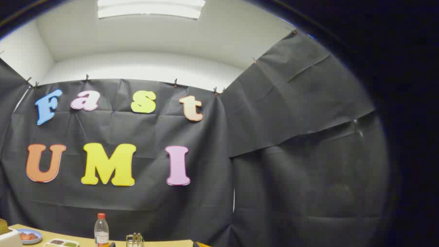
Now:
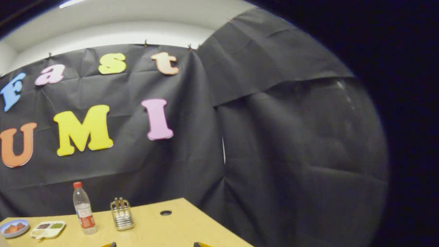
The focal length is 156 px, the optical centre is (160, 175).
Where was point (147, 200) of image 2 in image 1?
[157, 237]
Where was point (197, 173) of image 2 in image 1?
[206, 218]
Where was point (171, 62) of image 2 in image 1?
[197, 108]
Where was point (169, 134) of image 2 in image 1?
[187, 181]
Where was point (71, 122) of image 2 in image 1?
[99, 155]
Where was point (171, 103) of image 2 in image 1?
[192, 151]
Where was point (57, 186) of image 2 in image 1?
[74, 209]
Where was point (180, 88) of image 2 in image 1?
[202, 136]
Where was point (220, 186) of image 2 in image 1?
[226, 232]
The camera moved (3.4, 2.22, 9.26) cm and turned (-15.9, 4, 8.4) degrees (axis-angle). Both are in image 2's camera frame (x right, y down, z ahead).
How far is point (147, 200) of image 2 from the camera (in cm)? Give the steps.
Same point in image 1: (157, 237)
Lens distortion: too large to triangulate
Depth by eye ≈ 98.1 cm
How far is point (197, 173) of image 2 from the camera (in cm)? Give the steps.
Same point in image 1: (206, 218)
Lens distortion: too large to triangulate
Depth by eye ≈ 101.6 cm
